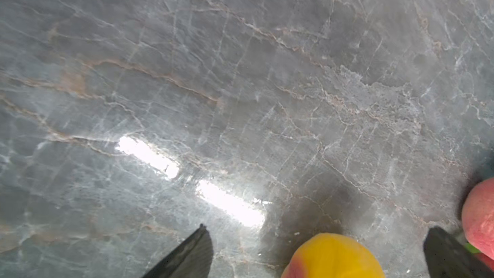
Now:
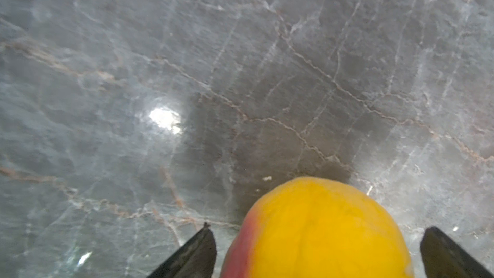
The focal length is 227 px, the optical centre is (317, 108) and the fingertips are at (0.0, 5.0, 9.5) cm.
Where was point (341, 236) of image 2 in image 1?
[351, 271]
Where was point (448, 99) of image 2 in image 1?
[405, 186]
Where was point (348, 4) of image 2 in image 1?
[355, 135]
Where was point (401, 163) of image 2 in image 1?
[376, 224]
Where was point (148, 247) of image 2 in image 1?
out of view
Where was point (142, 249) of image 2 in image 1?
out of view
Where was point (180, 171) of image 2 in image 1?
[247, 228]
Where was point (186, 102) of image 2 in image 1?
[261, 186]
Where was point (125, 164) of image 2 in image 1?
[218, 223]
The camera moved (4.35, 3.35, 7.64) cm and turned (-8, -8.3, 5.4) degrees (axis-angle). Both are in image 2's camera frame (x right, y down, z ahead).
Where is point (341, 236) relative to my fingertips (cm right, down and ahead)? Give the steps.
Match in image 1: (351, 271)
Lens distortion: small
Corrected for the turn = (351, 271) rotated by (8, 8.3, -5.4) degrees = (394, 227)
Shift in x = 394 - 341 = 53 px
Pixels from centre = 394 - 317 = 77 px
Depth = (focal length · move right - pixels from centre · move ahead) / shift = (227 · 4.35 - 77 · 7.64) / 53 = (987.45 - 588.28) / 53 = 399.17 / 53 = 7.5 cm
Right of the camera ≈ 0.8 cm
Down from the camera ≈ 4.0 cm
Offset = (right, down, depth) - fingertips = (0.8, 4.0, 7.5) - (0.0, 5.0, 9.5) = (0.8, -1.0, -2.0) cm
Would closing now pinch that exact spot? no
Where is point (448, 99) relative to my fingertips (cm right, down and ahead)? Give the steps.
Match in image 1: (405, 186)
Lens distortion: small, but non-square pixels can throw off triangulation
Estimated depth ≈ 12.7 cm
Right of the camera = (x - centre x) · depth / focal length = (448 - 317) · 12.7 / 227 = 7.3 cm
Down from the camera = (y - centre y) · depth / focal length = (99 - 108) · 12.7 / 227 = -0.5 cm
Offset = (right, down, depth) - fingertips = (7.3, -0.5, 12.7) - (0.0, 5.0, 9.5) = (7.3, -5.5, 3.2) cm
Would closing now pinch that exact spot? no
